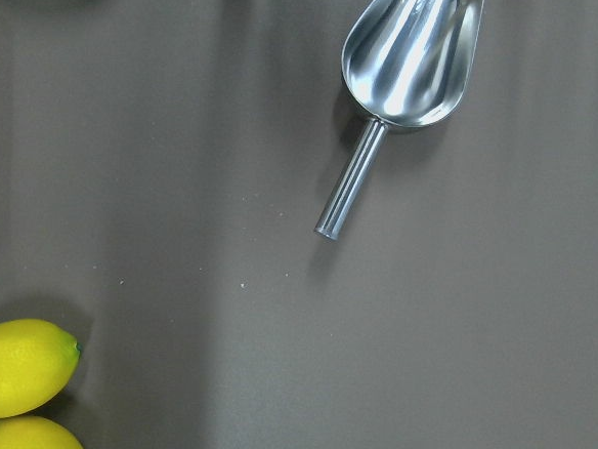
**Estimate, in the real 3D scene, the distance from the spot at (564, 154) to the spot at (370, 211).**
A string stretched from the spot at (564, 154) to the spot at (370, 211) would measure 17.5 centimetres.

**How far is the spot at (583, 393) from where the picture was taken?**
Judging by eye, the spot at (583, 393) is 40.6 centimetres from the camera.

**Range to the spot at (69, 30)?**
The spot at (69, 30) lies at roughly 38.5 centimetres from the camera.

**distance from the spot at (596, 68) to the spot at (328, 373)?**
A string stretched from the spot at (596, 68) to the spot at (328, 373) would measure 34.7 centimetres.

